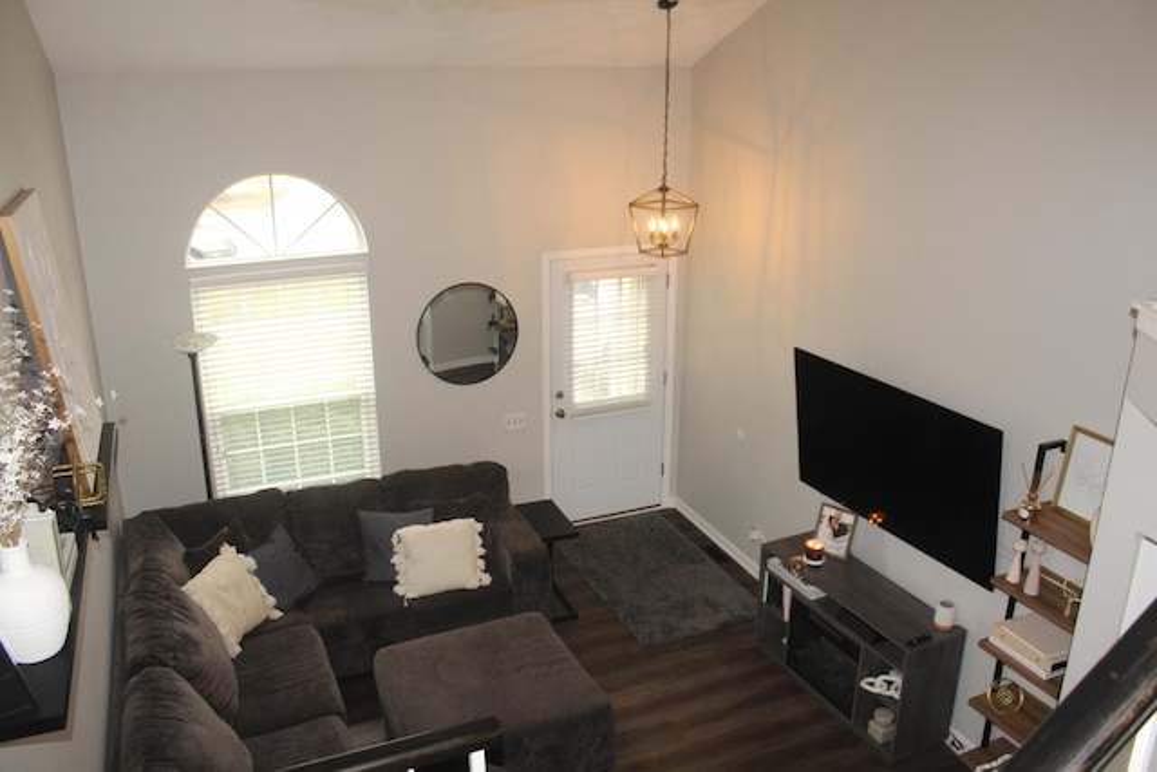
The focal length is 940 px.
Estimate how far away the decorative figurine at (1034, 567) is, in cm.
404.3
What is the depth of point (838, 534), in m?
5.46
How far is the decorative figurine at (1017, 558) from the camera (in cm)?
413.7
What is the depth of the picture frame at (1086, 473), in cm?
390.6
